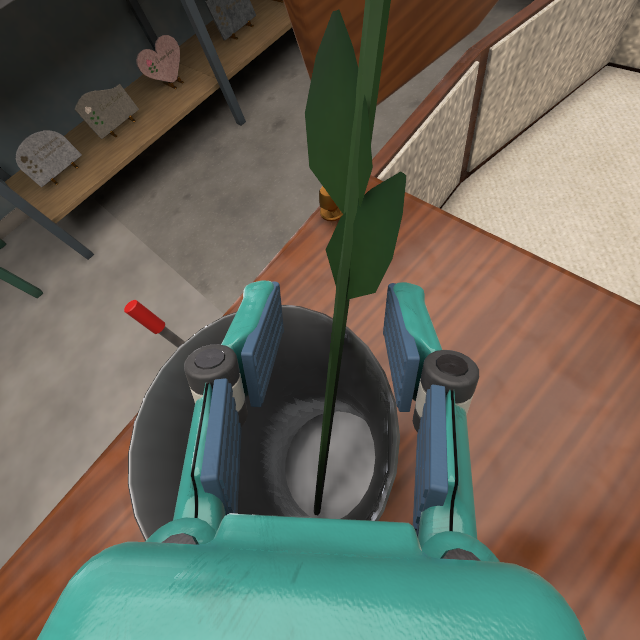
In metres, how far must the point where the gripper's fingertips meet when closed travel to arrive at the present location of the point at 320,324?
0.040

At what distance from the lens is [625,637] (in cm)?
24.3

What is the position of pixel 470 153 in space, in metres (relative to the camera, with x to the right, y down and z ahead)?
(0.320, -0.354, 0.765)

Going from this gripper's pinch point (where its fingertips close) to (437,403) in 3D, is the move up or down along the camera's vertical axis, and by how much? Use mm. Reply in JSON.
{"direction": "down", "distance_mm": 18}

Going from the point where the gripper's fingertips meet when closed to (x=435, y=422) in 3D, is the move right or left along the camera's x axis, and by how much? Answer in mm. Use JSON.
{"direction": "right", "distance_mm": 23}

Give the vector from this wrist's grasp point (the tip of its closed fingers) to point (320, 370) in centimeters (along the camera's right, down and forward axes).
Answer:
(-0.4, 2.9, 9.2)

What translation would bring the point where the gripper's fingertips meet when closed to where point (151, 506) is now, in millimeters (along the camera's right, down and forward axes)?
(-78, 78, 19)

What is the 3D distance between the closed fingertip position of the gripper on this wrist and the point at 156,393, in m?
0.098

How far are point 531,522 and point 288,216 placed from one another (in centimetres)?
149.3

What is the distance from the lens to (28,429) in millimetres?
1409

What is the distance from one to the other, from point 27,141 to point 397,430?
2120 mm

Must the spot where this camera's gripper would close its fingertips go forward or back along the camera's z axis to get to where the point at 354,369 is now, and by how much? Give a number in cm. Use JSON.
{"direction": "forward", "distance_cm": 5.5}

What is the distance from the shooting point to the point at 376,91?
9.7cm

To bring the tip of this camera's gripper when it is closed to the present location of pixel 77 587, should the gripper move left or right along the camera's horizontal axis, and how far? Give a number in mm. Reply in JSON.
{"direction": "left", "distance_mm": 37}

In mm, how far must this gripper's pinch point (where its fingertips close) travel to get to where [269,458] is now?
194

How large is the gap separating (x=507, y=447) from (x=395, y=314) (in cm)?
25.0

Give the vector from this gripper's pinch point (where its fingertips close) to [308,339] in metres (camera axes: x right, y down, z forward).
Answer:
(-0.011, 0.008, 0.061)

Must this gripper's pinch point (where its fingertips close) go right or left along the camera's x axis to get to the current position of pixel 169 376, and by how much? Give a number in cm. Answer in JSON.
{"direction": "left", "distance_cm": 8.0}

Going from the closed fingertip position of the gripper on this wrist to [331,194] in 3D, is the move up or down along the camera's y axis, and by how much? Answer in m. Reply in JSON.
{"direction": "up", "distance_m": 0.045}

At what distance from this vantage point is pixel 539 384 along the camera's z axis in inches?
12.65
